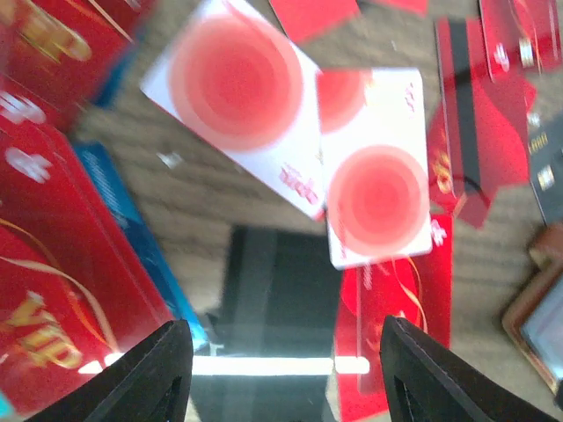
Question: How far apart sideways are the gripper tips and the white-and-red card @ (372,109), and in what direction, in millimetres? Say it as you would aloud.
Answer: Right: thirty-nine millimetres

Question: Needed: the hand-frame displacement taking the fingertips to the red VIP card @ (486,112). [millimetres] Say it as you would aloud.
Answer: Right: one hundred three millimetres, up: forty-five millimetres, forward: one hundred eleven millimetres

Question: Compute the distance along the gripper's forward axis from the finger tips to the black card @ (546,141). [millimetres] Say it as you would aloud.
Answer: One hundred nineteen millimetres

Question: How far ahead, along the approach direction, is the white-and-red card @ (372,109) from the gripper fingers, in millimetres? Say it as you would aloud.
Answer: Ninety millimetres

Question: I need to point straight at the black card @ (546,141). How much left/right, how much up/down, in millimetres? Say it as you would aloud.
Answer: Right: one hundred forty-six millimetres, up: twenty-eight millimetres

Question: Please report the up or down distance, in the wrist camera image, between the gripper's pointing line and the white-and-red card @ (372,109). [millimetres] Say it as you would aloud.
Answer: Up: forty-nine millimetres

